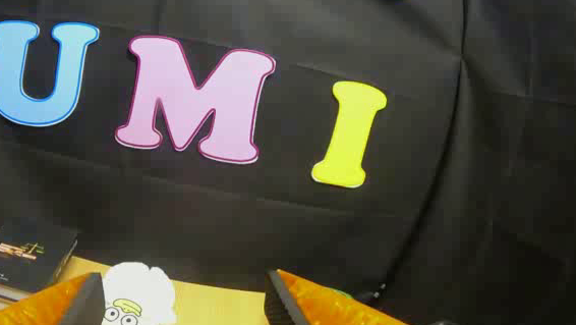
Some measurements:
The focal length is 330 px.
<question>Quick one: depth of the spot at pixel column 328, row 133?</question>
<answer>~32.9 in</answer>
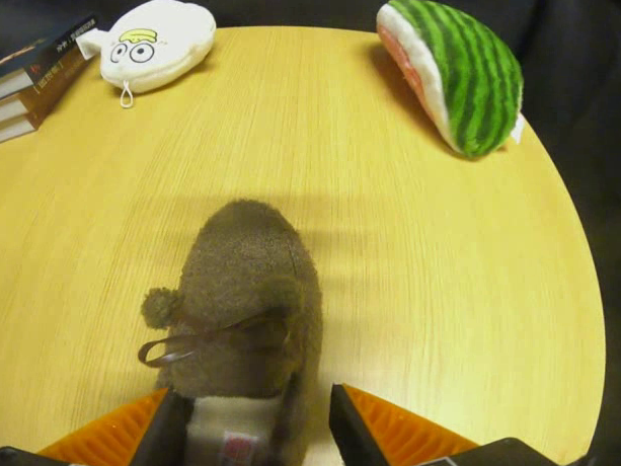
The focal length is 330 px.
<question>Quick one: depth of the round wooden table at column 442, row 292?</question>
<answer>~9.1 in</answer>
